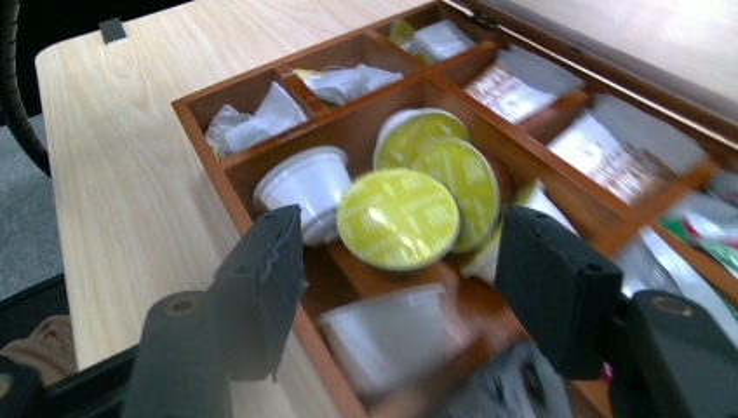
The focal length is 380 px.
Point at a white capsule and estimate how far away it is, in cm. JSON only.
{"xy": [305, 185], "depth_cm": 17.2}
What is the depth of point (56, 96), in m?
0.31
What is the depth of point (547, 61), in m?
0.21
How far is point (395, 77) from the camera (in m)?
0.22
